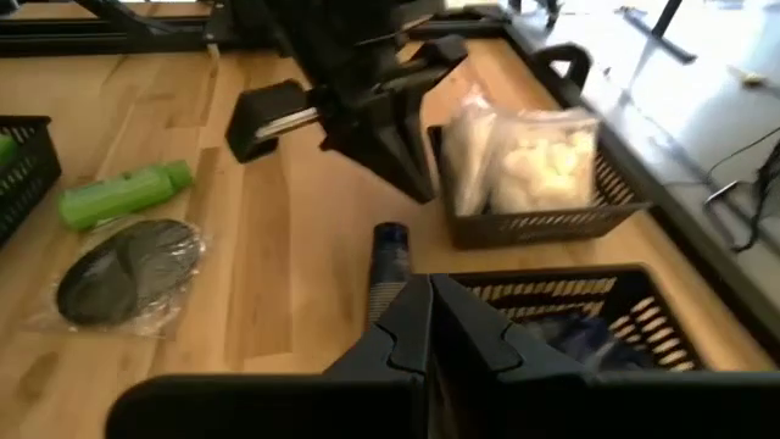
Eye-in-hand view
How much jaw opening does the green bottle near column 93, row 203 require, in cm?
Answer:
2.9 cm
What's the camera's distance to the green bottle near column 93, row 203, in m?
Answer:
0.309 m
